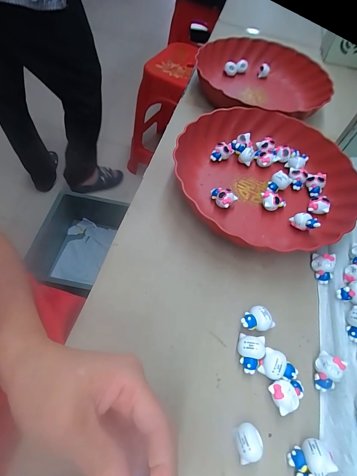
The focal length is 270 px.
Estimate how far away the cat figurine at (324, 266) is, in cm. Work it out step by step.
Opposite edges: (325, 253), (325, 284)
Physical size ≈ 3.7 cm
Apparent size = 284 - 253 = 31 px
Depth = focal length × physical size / apparent size = 270 × 3.7 / 31 = 32.2 cm
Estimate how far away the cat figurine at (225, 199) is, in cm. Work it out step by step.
Opposite edges: (213, 188), (230, 206)
Physical size ≈ 3.3 cm
Apparent size = √((230 - 213)² + (206 - 188)²) = 25 px
Depth = focal length × physical size / apparent size = 270 × 3.3 / 25 = 35.6 cm
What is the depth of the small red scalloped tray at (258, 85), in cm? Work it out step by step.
Opposite edges: (196, 67), (333, 86)
Physical size ≈ 25.8 cm
Apparent size = √((333 - 196)² + (86 - 67)²) = 138 px
Depth = focal length × physical size / apparent size = 270 × 25.8 / 138 = 50.5 cm
